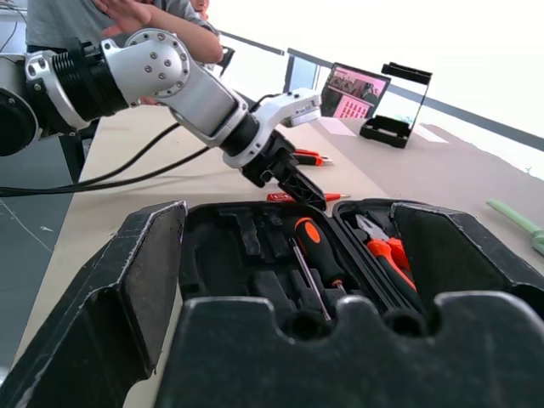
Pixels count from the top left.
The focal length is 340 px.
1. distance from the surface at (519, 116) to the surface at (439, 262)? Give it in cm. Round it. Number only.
96
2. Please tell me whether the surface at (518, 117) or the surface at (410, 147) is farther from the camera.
surface at (518, 117)
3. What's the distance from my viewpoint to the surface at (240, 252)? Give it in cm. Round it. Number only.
29
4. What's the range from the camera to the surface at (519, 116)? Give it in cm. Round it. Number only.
82
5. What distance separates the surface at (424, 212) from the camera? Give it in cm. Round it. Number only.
9
